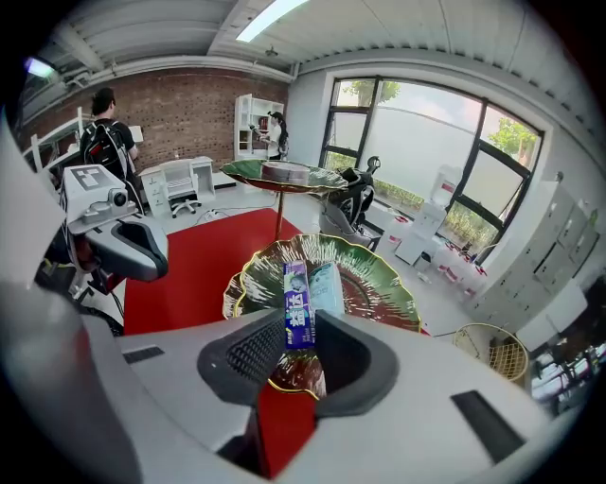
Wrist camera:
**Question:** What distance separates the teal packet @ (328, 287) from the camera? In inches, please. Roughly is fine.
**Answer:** 5

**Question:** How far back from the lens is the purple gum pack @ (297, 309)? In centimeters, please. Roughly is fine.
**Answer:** 10

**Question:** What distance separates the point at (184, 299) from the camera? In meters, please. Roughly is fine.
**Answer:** 0.27

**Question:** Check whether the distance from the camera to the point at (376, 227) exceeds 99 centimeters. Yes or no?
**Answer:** yes

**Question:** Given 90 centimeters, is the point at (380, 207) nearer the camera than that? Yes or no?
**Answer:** no

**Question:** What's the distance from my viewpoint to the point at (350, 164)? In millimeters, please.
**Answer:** 2593

